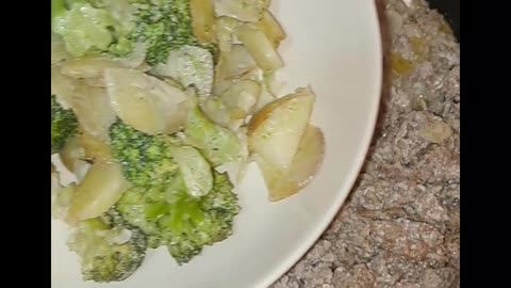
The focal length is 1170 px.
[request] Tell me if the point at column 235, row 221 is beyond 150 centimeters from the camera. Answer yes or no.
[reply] No
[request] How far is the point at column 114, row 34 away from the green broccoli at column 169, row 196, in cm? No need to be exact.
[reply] 9 centimeters
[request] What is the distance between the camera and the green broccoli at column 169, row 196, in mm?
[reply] 598 millimeters
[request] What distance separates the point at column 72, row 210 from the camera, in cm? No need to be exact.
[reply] 60 centimeters
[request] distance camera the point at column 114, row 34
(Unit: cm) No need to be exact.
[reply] 60 centimeters
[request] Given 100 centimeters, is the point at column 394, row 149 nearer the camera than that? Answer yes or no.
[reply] Yes
